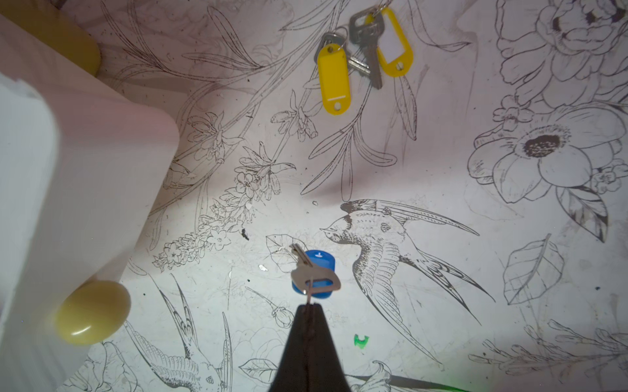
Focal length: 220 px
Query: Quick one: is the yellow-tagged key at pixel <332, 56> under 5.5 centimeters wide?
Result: Yep.
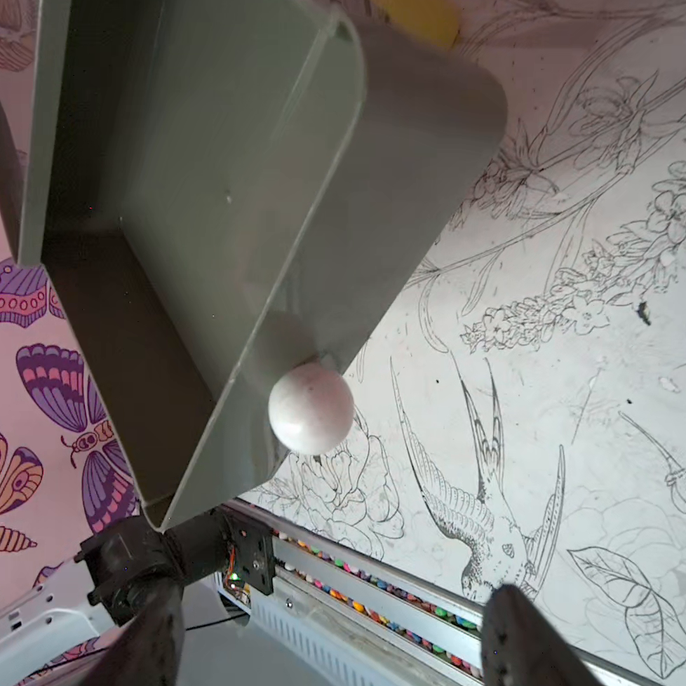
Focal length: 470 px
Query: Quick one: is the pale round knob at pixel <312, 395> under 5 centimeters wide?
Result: Yep.
